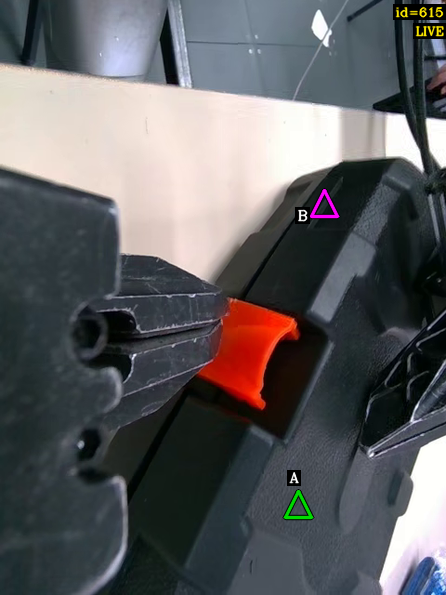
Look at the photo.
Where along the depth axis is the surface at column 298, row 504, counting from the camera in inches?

4.1

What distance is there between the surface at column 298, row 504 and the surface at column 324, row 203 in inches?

4.4

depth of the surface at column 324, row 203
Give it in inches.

6.0

